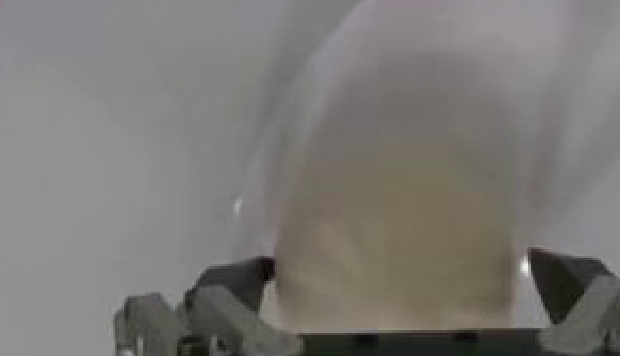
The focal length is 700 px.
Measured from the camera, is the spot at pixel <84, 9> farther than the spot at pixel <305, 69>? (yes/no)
yes
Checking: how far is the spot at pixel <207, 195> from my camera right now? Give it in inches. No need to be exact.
11
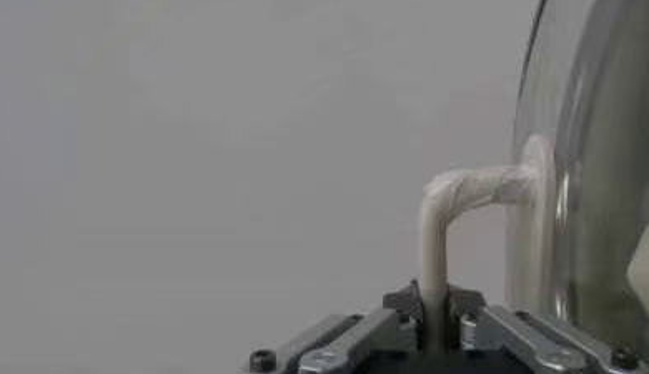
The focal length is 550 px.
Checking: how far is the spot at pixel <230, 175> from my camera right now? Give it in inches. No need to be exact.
19
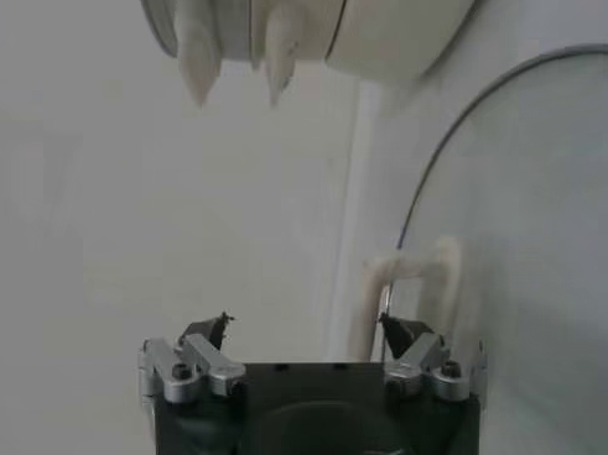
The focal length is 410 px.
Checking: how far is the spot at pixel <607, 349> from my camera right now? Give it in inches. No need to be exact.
6
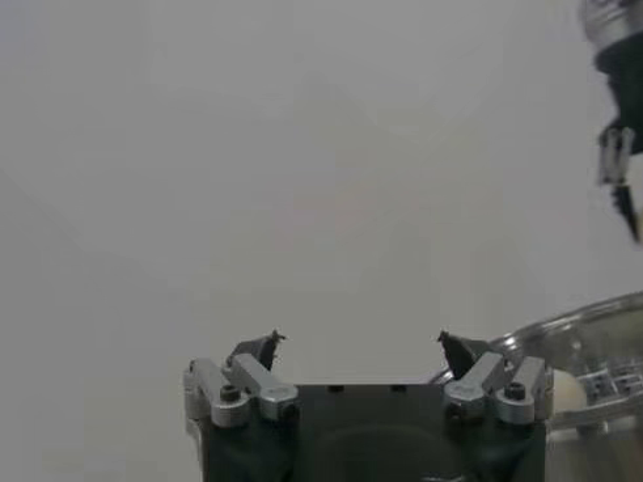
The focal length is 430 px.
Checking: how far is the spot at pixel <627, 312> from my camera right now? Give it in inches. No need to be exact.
17
